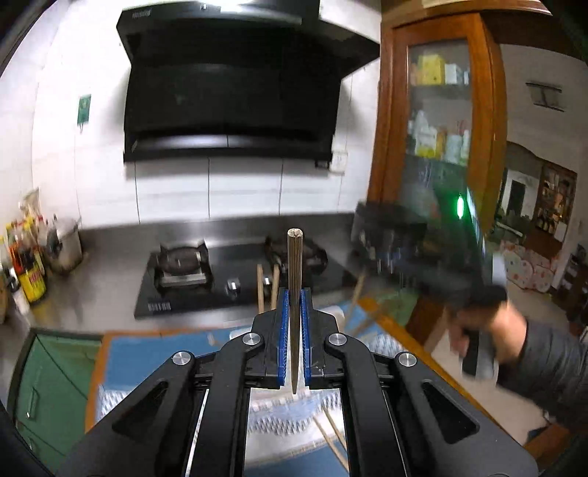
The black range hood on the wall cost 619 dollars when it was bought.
What distance is the single wooden chopstick near (294, 294) from the camera at in mm? Looks like 119 millimetres.
Camera distance of the surface at (175, 64) in mm? Depth: 557 millimetres.
Find the real distance, not the image one, between the surface at (416, 201) and the single wooden chopstick near (294, 294). [mm] My estimate is 1094 millimetres.
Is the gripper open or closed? Closed on a thin wooden stick
Depth estimate for the surface at (168, 108), please. [mm] The depth is 630 millimetres.
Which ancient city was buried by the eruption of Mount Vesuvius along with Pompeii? Herculaneum was also buried by the eruption in AD 79.
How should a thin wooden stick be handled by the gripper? Grip it gently but firmly and keep it steady so it doesn't slip or snap.
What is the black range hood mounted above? The black range hood is above the stove.
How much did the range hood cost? The range hood cost 619 dollars.
